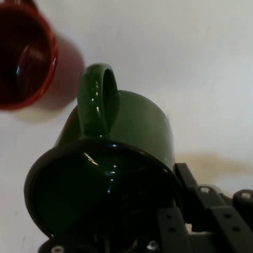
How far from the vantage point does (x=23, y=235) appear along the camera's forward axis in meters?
0.369

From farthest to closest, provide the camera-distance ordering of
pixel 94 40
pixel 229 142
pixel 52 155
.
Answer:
pixel 94 40, pixel 229 142, pixel 52 155

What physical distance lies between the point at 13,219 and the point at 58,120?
128 mm

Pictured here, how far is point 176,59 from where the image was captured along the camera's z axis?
33.5 cm

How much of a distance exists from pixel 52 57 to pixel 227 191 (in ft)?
0.691

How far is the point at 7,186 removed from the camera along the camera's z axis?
374mm

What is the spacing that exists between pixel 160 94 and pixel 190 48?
5.5cm

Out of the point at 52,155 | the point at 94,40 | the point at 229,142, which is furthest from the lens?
the point at 94,40

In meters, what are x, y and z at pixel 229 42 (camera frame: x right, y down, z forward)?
(0.103, -0.084, 0.325)

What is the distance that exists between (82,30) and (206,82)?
14.9cm

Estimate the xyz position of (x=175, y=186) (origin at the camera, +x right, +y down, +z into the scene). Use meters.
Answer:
(0.023, 0.028, 0.149)

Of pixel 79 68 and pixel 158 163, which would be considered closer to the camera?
pixel 158 163

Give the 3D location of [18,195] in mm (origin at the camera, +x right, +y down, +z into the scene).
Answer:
(-127, 81, 371)

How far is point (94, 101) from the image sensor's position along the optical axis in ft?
0.459

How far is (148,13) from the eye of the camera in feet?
1.128

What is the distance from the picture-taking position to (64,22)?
1.197 ft

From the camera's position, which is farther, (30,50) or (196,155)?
(30,50)

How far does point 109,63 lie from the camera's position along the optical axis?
0.351 metres

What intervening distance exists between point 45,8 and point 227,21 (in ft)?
0.663

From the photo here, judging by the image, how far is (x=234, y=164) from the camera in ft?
1.051

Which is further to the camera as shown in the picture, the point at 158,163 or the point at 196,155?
the point at 196,155

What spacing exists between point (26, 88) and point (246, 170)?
25.4 centimetres

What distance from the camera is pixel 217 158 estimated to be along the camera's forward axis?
32.4cm
